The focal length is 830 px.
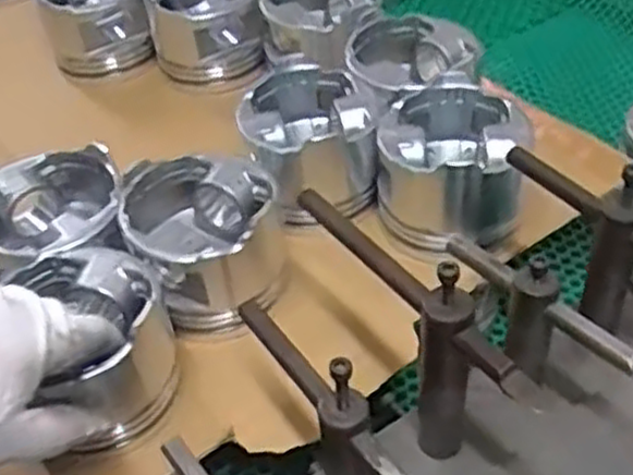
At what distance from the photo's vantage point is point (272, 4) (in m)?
0.742

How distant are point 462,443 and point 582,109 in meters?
0.641

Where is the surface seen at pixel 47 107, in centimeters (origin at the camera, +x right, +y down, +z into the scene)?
(-26.0, -12.6, 79.9)

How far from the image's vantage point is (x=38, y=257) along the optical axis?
0.505 meters

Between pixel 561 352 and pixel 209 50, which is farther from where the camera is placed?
pixel 209 50

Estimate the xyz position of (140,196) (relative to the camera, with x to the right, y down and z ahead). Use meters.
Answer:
(-0.119, -0.028, 0.559)

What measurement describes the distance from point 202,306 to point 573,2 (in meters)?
0.720

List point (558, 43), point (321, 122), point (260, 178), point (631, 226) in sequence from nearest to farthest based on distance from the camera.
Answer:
point (631, 226)
point (260, 178)
point (321, 122)
point (558, 43)

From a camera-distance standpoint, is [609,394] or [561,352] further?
[561,352]

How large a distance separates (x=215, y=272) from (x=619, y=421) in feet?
0.806

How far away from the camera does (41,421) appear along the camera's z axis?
15.32 inches

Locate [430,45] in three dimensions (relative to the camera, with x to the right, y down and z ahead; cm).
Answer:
(9.2, -15.5, 67.5)

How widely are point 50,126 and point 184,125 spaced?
0.128 meters

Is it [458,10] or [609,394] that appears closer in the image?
[609,394]

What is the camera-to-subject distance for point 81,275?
19.35 inches

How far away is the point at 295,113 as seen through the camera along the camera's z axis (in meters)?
0.653

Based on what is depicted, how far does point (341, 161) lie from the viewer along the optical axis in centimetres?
57.7

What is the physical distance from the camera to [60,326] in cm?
40.8

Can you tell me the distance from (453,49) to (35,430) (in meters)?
0.429

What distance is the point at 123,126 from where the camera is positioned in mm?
807

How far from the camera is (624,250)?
447 mm

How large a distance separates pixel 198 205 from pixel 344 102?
131 mm

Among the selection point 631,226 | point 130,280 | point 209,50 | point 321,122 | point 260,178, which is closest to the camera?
point 631,226
